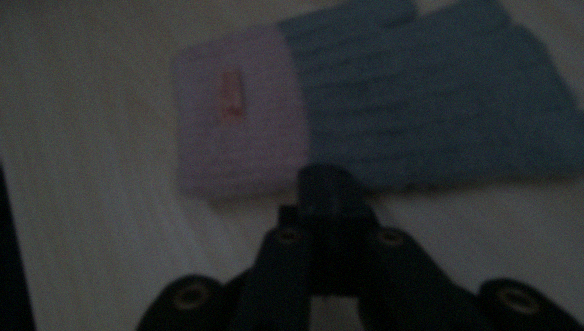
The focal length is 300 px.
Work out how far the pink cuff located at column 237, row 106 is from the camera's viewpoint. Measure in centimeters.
approx. 12.8 cm
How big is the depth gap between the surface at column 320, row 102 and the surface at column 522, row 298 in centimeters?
approx. 5.4 cm
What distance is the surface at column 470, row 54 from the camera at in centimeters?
approx. 11.7 cm
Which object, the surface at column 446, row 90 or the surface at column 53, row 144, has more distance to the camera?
the surface at column 53, row 144
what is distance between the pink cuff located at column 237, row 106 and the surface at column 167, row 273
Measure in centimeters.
approx. 7.2 cm
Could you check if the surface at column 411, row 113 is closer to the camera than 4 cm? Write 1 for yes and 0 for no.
0
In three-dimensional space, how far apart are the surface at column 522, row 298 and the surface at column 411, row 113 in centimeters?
approx. 6.1 cm
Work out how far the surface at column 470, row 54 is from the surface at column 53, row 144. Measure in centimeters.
approx. 19.7 cm
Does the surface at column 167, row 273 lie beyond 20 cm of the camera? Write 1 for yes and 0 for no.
0
